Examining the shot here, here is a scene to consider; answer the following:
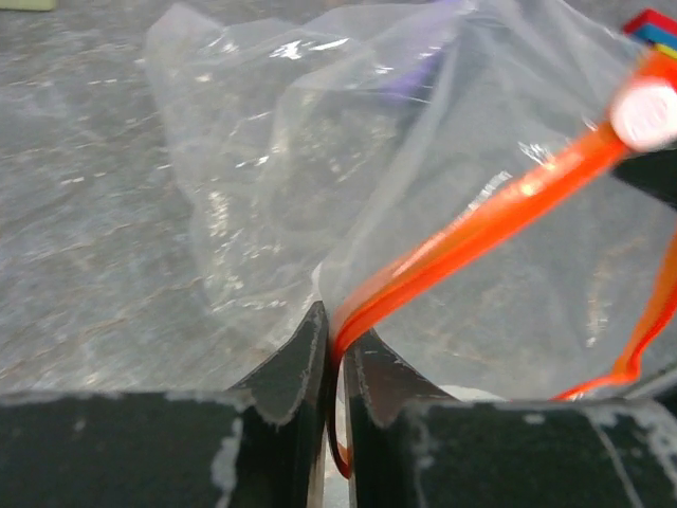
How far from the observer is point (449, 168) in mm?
393

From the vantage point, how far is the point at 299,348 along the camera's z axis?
0.334 feet

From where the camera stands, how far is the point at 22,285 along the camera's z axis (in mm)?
284

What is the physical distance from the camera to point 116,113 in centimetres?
32.3

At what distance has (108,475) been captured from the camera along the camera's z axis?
0.099 feet

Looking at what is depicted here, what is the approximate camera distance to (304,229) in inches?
13.57

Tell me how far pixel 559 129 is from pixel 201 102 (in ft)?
1.087

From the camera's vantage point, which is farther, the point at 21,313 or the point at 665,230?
the point at 665,230

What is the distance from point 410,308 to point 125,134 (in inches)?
9.63

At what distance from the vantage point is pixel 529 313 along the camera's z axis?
15.21 inches

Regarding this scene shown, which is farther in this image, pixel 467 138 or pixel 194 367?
pixel 467 138

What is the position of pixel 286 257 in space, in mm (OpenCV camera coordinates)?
(-38, 3, 336)

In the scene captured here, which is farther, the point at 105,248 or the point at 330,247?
the point at 330,247

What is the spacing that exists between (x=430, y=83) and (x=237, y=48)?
0.168 meters

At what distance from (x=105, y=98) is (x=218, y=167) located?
0.298ft

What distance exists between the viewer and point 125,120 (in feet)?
1.062

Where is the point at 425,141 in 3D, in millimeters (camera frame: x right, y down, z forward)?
(75, -97, 392)
